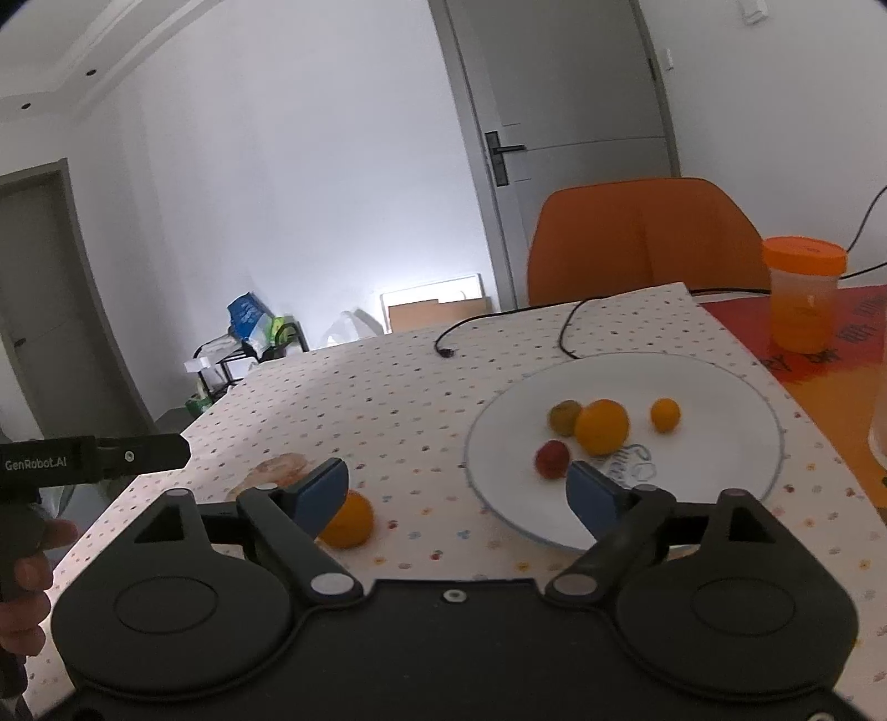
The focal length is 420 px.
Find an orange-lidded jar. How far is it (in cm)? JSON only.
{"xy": [805, 304], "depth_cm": 29.6}
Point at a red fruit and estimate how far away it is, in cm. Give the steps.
Pixel: (552, 459)
Edges: (545, 479), (558, 441)
Size in pixels = √((558 − 545)² + (479 − 441)²) = 40 px
Actual size ≈ 2.6 cm
Distance from the camera = focal length × actual size ÷ size in pixels = 420 × 2.6 ÷ 40 = 27.3 cm
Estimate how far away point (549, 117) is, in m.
1.432
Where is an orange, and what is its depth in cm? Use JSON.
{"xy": [602, 424], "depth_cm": 25.9}
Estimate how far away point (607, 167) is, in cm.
148.3
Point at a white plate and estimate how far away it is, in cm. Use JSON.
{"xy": [725, 441], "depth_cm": 23.2}
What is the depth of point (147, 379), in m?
2.274
